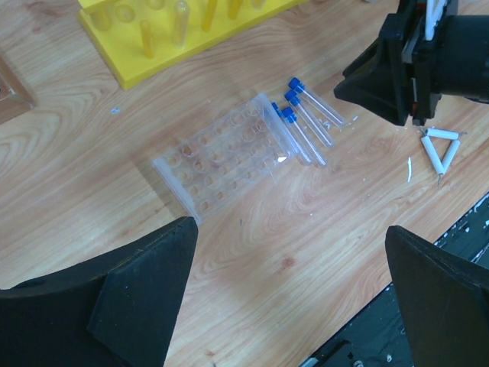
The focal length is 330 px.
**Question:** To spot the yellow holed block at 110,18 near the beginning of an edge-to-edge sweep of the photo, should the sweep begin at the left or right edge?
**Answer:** left

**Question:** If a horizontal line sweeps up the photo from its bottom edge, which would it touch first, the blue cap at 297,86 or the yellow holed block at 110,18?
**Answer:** the blue cap

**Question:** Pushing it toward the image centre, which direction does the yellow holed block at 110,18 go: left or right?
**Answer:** right

